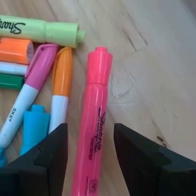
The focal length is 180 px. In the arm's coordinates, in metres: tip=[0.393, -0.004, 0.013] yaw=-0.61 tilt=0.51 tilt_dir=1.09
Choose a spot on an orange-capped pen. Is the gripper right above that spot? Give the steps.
Orange-capped pen: pixel (60, 86)
Where the gripper would land: (91, 128)
Offset right in the picture ≈ -0.021 m
Offset up in the picture ≈ 0.030 m
Picture right, in the arm's axes = (cos(yaw), sin(yaw)) = (cos(-0.61), sin(-0.61)) = (0.820, -0.573)
Picture up, in the arm's axes = (-sin(yaw), cos(yaw)) = (0.573, 0.820)
Move = offset right × picture right + offset up × picture up = -0.021 × (0.820, -0.573) + 0.030 × (0.573, 0.820) = (0.000, 0.037) m
Goal = tip + move = (0.393, -0.004) + (0.000, 0.037) = (0.393, 0.033) m
Length of the move = √(0.000² + 0.037²) = 0.037 m
Lined up (within 0.02 m)? 0.037 ≥ 0.02, so no
